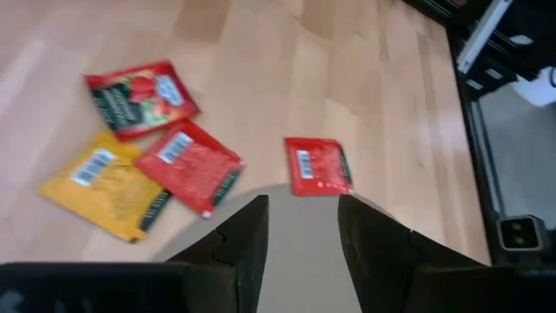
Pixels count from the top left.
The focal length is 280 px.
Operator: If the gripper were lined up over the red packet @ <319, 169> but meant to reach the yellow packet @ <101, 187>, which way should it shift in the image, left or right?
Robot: left
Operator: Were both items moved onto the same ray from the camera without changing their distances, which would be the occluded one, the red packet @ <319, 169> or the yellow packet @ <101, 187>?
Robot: the red packet
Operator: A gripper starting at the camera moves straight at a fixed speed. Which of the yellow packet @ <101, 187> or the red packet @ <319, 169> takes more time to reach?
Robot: the red packet
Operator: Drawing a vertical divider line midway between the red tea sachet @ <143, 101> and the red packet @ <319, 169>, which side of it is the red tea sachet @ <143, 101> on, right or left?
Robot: left
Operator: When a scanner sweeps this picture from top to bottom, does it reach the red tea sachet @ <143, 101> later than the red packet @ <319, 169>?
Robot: no
